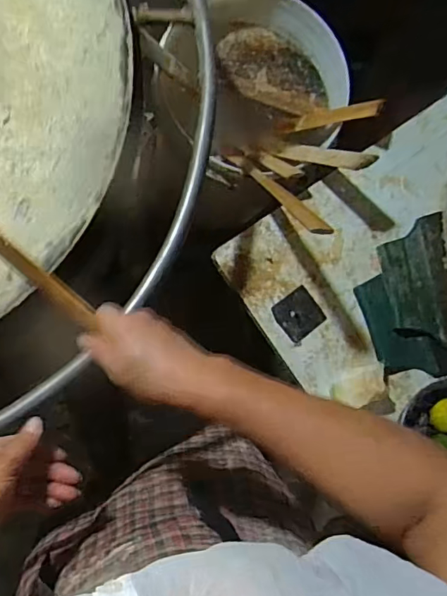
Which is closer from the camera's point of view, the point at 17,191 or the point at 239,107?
the point at 17,191

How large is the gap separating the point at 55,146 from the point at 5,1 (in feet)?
0.511

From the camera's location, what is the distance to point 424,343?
0.754 m

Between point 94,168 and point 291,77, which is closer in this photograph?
point 94,168

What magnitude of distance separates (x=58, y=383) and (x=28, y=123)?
0.259m

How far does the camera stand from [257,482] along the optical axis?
0.677 metres

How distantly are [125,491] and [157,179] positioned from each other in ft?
1.684

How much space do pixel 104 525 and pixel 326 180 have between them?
559mm

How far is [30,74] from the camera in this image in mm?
522

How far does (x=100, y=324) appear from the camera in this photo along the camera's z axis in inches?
17.85

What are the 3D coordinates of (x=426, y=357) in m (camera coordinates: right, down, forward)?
(0.289, 0.089, 0.757)

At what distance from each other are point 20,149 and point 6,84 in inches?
2.61

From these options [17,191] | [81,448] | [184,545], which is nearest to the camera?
[184,545]

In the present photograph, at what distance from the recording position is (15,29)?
0.528 metres

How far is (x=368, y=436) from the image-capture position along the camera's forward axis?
0.370 meters

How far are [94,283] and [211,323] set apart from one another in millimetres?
281

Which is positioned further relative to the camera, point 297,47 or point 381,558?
point 297,47

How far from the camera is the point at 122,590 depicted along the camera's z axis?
271 mm

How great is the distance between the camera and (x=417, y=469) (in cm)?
35.2

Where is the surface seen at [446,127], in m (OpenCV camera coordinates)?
(0.328, -0.249, 0.817)

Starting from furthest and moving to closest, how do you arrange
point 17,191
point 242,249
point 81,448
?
point 81,448, point 242,249, point 17,191

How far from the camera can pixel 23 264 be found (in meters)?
0.466

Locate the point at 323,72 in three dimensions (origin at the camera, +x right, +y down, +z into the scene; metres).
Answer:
(0.152, -0.347, 0.852)
